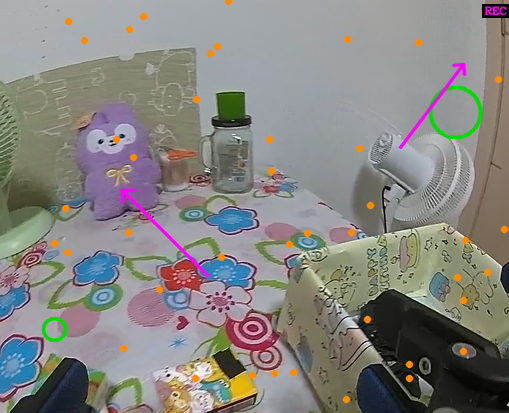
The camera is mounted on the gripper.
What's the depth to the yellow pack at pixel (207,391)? 214 millimetres
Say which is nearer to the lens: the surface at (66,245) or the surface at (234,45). The surface at (66,245)
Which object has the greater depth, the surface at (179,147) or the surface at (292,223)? The surface at (179,147)
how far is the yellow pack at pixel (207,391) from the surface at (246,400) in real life 31 millimetres
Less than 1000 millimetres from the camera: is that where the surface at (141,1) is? Yes
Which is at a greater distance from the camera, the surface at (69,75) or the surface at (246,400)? The surface at (69,75)
